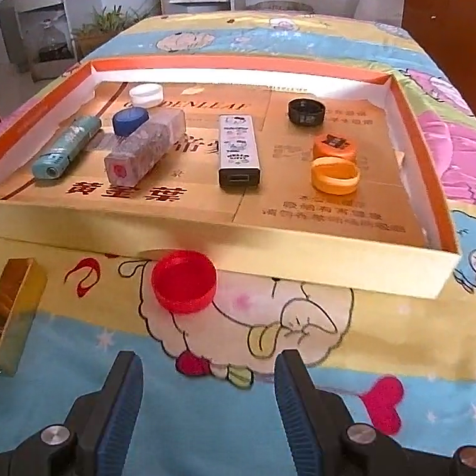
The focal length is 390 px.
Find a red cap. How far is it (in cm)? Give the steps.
Location: (184, 286)
Opposite edges: (151, 283), (216, 283)
Size in pixels = 216 - 151 = 65 px
Actual size ≈ 3.2 cm
Depth = focal length · actual size / size in pixels = 390 · 3.2 / 65 = 19.2 cm
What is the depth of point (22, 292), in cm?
17.5
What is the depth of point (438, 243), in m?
0.172
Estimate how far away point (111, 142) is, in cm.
28.6
